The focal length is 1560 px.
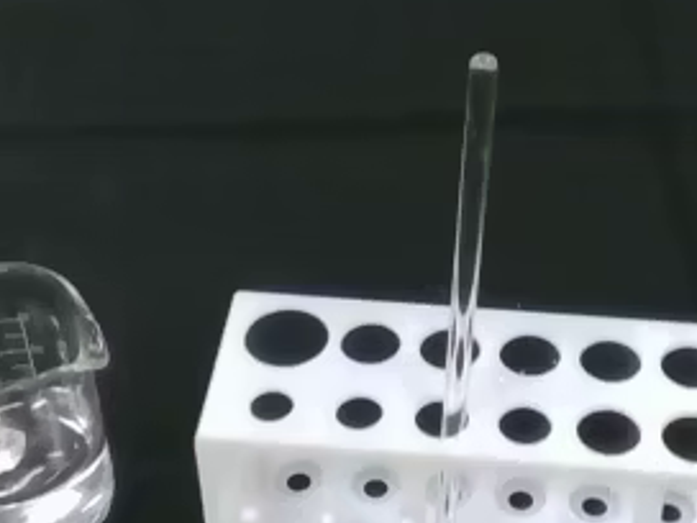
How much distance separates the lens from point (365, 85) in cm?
81.0

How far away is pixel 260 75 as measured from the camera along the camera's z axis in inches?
32.27

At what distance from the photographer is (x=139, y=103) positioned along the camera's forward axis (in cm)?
80.5

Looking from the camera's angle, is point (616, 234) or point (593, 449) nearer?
point (593, 449)

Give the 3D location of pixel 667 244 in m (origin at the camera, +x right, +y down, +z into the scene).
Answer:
(0.148, -0.008, 0.719)

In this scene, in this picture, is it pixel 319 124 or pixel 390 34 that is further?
pixel 390 34

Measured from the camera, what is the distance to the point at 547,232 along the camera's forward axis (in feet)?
2.39

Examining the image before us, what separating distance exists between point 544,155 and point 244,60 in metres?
0.17

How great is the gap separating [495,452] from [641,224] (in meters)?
0.24

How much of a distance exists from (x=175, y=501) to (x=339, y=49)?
30.2 centimetres

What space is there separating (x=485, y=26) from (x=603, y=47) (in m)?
0.07

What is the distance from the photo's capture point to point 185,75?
82.1cm

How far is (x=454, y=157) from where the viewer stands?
768 millimetres

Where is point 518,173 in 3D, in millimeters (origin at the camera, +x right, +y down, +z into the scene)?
(83, -43, 757)

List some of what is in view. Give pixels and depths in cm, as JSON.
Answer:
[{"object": "white test tube rack", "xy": [529, 508], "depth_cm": 54.0}]

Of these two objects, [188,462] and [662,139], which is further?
[662,139]

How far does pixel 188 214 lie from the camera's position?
0.74 meters

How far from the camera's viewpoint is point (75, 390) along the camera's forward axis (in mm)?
569
